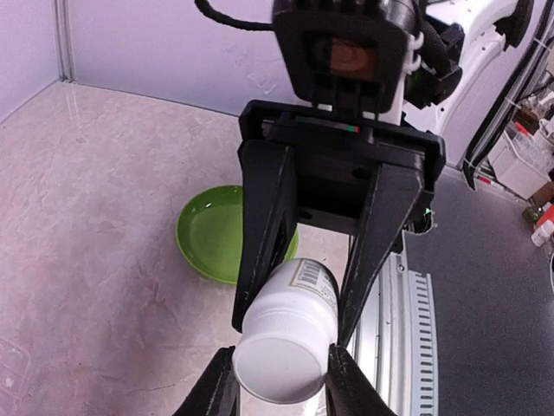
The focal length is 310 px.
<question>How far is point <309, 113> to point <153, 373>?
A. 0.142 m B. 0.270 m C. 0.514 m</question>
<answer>B</answer>
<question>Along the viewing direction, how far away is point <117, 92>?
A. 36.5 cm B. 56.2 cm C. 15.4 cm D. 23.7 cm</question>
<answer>B</answer>
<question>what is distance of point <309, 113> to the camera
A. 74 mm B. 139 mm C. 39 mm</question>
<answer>B</answer>
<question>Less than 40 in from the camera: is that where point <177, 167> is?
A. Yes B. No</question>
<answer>A</answer>
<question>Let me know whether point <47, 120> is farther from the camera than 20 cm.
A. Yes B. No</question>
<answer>A</answer>
